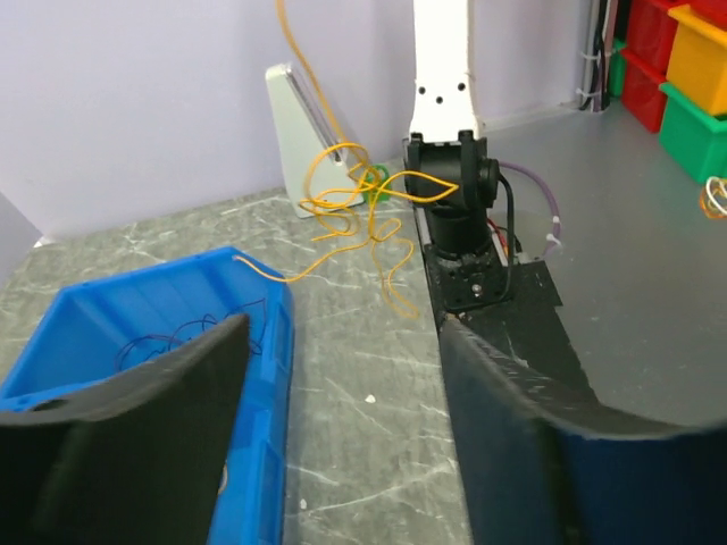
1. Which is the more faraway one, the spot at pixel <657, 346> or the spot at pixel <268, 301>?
the spot at pixel <268, 301>
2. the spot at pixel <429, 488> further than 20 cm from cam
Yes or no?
yes
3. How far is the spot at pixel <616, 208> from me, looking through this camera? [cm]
51 cm
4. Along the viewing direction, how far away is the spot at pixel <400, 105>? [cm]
70 cm
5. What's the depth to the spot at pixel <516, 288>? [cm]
46 cm
